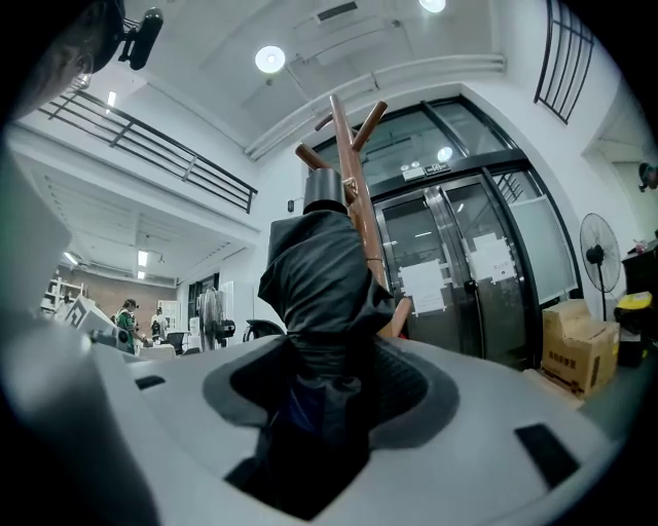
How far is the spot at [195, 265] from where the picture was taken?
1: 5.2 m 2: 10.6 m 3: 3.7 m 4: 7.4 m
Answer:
3: 3.7 m
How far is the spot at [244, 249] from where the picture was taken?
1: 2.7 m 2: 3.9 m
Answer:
1: 2.7 m
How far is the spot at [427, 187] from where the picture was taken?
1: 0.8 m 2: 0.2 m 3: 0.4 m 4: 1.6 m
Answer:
4: 1.6 m
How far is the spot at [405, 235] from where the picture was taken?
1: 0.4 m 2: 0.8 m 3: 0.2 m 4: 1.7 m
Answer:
4: 1.7 m
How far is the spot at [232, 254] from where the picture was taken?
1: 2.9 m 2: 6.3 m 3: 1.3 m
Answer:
1: 2.9 m
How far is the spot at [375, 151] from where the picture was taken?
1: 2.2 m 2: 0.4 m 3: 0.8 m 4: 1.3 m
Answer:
1: 2.2 m
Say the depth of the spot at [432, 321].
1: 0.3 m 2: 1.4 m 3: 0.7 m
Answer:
2: 1.4 m
